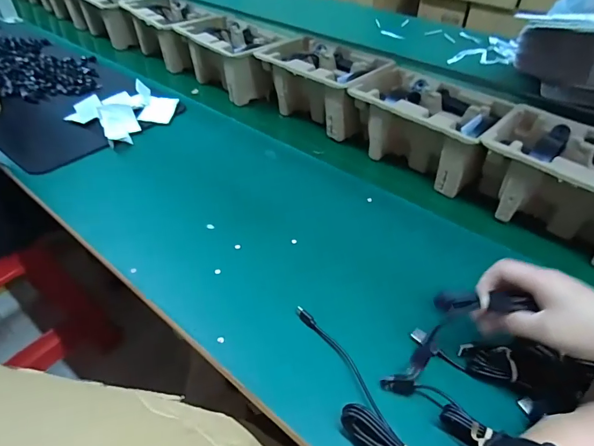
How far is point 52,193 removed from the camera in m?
0.575

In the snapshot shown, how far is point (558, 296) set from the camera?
31.3 centimetres

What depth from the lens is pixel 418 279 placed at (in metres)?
0.476

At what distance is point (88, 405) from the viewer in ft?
1.341

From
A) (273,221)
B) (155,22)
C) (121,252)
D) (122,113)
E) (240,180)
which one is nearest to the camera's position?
(121,252)

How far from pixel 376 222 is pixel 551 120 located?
285mm

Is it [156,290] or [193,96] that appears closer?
[156,290]

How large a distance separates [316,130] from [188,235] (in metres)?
0.341

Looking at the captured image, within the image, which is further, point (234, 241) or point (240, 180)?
point (240, 180)

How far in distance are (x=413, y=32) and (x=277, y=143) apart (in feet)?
2.409

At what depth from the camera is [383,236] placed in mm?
529

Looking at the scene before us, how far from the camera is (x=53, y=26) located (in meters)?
1.250

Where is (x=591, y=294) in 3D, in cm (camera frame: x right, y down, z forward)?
(22.7, 5.5, 30.5)

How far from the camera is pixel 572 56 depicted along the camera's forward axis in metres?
0.751

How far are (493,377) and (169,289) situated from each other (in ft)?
1.149

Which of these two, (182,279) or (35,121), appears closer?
(182,279)

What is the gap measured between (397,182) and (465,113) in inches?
5.64

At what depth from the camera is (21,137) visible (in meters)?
0.705

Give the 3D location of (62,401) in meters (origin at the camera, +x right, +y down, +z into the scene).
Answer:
(-0.243, 0.184, 0.409)

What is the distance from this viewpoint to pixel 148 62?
1023mm

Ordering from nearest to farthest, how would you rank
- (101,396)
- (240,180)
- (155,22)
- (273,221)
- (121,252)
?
1. (101,396)
2. (121,252)
3. (273,221)
4. (240,180)
5. (155,22)

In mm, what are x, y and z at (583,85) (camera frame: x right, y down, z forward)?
(557, -267, 770)

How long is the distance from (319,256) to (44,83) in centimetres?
69.9
